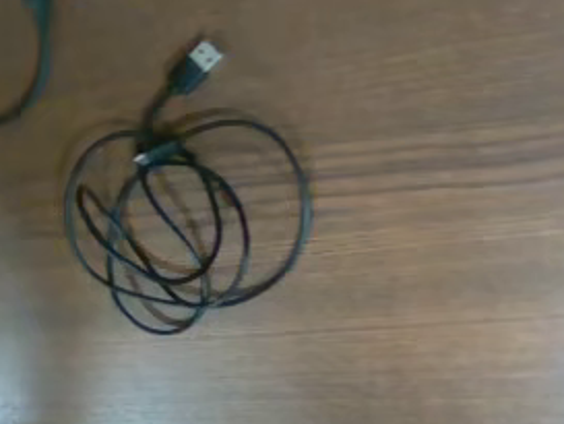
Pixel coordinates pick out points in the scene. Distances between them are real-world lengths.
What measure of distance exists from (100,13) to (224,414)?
0.244 m

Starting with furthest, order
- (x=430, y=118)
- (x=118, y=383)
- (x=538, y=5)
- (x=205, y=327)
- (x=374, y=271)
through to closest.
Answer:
1. (x=118, y=383)
2. (x=205, y=327)
3. (x=374, y=271)
4. (x=430, y=118)
5. (x=538, y=5)

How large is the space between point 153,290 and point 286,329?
8.4cm

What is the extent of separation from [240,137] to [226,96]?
0.023 meters

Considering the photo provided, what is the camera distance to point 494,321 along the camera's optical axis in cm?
34.9

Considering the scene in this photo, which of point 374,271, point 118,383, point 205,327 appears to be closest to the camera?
point 374,271

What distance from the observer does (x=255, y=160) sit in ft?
1.198

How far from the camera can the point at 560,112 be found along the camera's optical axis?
0.318 metres

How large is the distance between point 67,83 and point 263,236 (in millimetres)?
142

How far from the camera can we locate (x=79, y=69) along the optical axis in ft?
1.251

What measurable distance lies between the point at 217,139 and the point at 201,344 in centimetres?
12.4

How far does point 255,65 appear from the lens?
1.159 feet

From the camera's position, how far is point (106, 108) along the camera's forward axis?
38.2cm

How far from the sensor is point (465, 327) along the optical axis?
0.354 m

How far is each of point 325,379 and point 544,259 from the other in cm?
13.8

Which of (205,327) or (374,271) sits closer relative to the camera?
(374,271)

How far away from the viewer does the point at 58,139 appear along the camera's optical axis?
39.5 cm

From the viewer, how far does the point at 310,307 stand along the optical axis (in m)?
0.376

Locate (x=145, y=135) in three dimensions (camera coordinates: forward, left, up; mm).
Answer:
(378, 76, 42)

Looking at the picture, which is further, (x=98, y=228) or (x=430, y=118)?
(x=98, y=228)

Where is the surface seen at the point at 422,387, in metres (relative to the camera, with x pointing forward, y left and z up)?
(0.369, -0.078, -0.098)

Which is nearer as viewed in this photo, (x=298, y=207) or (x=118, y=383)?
(x=298, y=207)

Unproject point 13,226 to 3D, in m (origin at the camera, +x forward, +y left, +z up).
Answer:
(0.418, 0.168, -0.009)
